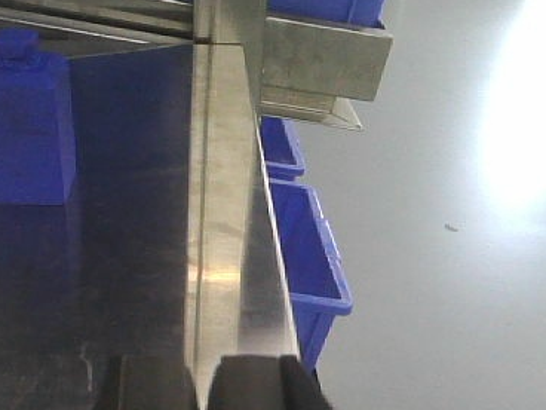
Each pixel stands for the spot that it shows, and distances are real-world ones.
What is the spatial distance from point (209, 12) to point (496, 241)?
132.3cm

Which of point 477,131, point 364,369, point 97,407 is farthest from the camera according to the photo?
point 477,131

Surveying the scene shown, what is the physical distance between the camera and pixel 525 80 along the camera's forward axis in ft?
8.960

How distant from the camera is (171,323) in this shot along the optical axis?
312 mm

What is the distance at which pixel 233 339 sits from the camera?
0.304 m

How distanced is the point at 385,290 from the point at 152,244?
1.289m

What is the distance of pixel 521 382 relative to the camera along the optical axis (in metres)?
1.388

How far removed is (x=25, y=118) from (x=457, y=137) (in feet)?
6.765

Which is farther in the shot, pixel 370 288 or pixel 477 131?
pixel 477 131

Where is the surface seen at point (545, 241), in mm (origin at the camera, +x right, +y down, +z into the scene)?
(640, 86, 1817)

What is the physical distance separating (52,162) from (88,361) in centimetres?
13.5

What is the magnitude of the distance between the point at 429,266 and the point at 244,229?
1364 millimetres

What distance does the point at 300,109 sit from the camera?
2.482 ft

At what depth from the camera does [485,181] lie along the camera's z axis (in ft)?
6.760

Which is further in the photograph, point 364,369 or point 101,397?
point 364,369

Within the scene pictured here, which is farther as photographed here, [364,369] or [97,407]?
[364,369]

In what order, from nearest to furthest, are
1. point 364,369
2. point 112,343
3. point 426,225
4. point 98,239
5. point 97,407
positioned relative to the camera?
point 97,407 < point 112,343 < point 98,239 < point 364,369 < point 426,225

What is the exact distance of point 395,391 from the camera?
1.343 m

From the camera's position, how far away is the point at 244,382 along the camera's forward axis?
0.344 feet

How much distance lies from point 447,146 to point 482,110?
32.2 centimetres

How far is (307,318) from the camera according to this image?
3.352ft

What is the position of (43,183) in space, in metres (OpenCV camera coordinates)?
(-0.123, -0.012, 0.386)

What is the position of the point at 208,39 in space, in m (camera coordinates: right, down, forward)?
(-0.058, -0.149, 0.656)
